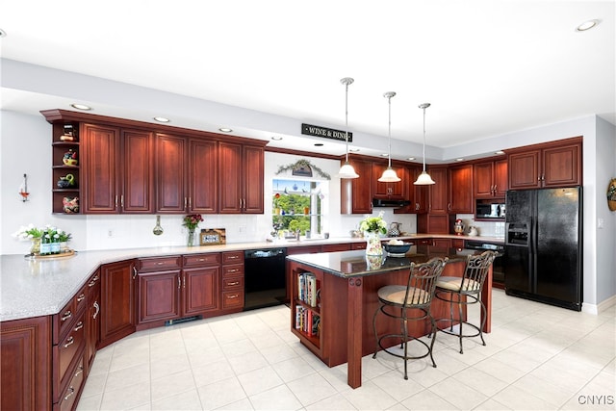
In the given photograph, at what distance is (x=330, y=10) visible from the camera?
74.3 inches

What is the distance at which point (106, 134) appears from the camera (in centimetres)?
330

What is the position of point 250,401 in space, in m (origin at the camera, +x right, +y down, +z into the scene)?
(-0.42, 1.45, 2.10)

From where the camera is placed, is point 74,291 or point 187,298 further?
point 187,298

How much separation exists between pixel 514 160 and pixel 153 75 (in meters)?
5.34

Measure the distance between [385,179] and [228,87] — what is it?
6.75 ft

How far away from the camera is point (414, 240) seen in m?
5.89

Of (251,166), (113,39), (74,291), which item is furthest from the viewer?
(251,166)

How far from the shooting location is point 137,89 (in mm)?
3035

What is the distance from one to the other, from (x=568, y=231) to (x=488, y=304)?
1.86 meters

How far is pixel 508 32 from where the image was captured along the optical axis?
211cm

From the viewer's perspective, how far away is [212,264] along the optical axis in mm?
3672

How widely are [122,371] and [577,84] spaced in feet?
17.0

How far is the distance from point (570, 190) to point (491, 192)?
1.49 metres

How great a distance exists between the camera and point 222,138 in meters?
3.98

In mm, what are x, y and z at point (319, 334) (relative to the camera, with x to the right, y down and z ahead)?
(109, 1270, 2811)

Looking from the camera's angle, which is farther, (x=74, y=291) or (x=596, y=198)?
(x=596, y=198)

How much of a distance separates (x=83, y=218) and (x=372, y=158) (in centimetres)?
455

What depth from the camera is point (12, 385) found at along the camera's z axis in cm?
146

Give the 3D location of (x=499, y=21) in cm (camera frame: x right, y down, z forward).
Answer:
(134, -129, 200)

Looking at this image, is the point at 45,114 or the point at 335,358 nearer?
the point at 335,358

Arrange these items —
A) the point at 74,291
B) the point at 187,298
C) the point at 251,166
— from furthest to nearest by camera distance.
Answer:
the point at 251,166, the point at 187,298, the point at 74,291

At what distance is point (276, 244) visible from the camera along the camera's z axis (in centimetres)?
414
